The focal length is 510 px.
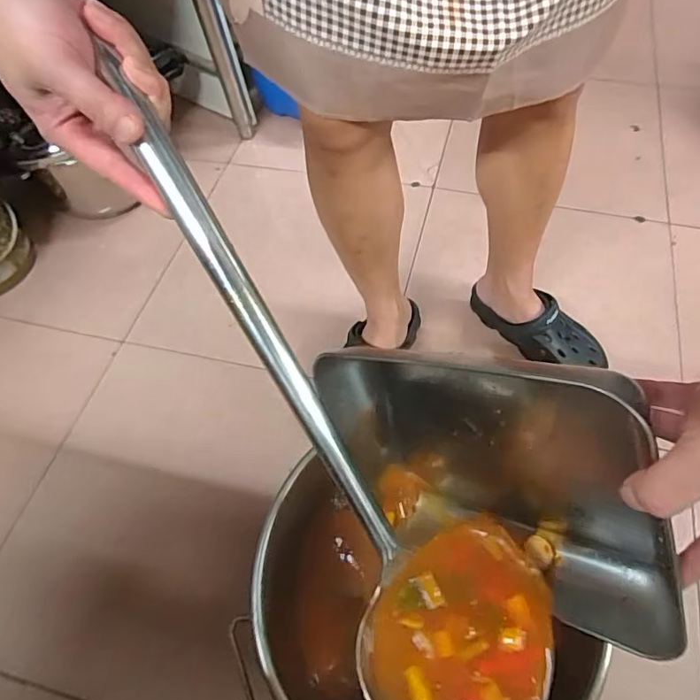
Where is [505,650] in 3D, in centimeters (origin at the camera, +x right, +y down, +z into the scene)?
(10.0, 18.6, 33.2)

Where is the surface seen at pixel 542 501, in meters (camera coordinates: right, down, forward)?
(0.155, 0.117, 0.408)

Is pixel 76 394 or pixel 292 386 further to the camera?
pixel 76 394

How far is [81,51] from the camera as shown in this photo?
0.292 m

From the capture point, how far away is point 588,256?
99.3cm

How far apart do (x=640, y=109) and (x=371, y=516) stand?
4.177ft

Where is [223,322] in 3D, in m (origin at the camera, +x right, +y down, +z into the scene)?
(-0.234, -0.060, 1.003)

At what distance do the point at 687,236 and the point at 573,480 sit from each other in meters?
0.811

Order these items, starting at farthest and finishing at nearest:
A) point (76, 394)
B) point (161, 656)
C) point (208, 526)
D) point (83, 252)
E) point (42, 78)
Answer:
point (83, 252)
point (76, 394)
point (208, 526)
point (161, 656)
point (42, 78)

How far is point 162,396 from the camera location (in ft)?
3.201

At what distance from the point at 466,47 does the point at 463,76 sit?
0.032 metres

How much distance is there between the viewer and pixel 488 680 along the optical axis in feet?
1.080

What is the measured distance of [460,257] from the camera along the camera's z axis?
99.1 cm

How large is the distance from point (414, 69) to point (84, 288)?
874 mm

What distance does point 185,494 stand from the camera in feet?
2.970

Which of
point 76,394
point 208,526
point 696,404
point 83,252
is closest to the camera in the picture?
point 696,404

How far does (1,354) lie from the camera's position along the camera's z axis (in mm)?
1047

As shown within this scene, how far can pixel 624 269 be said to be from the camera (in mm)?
958

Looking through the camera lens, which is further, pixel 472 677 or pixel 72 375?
pixel 72 375

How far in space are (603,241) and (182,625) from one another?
99.8 cm

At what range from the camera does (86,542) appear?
876mm

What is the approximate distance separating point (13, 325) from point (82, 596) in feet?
1.786
